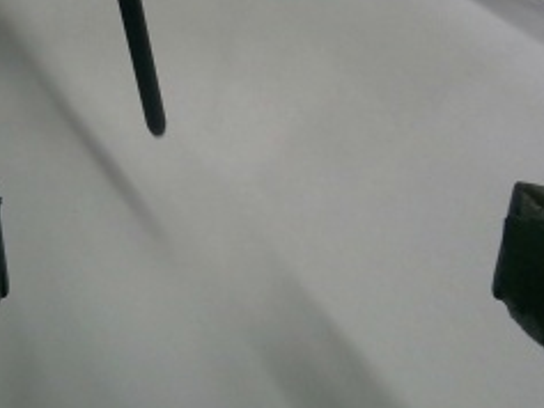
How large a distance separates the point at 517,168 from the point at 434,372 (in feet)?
0.266

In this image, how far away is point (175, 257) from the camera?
0.177 meters

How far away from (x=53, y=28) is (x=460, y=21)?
189 mm

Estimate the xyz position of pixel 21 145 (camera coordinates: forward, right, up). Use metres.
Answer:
(0.200, -0.107, 0.025)

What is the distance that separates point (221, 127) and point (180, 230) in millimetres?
48

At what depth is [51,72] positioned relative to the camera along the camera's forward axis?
0.218m

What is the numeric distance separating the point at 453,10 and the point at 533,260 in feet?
0.578

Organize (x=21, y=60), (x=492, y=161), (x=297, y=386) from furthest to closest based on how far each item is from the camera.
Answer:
(x=21, y=60) > (x=492, y=161) > (x=297, y=386)

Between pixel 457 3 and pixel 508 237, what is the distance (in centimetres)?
17.6

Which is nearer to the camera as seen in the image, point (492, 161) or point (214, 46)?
point (492, 161)

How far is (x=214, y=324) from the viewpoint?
0.167m

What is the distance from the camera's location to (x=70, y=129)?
0.204m

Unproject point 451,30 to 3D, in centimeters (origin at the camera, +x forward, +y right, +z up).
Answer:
(22.4, 7.6, 7.5)

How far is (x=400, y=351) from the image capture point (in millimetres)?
163

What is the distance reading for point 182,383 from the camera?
158 mm

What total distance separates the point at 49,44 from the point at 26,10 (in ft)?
0.104

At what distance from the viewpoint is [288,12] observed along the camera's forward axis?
0.760 feet

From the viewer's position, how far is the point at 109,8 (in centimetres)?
23.7

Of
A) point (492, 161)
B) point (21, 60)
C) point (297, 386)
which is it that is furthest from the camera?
point (21, 60)

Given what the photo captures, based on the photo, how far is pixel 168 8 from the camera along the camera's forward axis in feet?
0.773

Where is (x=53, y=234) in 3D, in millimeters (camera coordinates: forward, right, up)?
(182, -83, -12)

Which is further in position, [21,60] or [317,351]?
[21,60]

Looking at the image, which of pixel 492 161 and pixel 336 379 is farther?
pixel 492 161
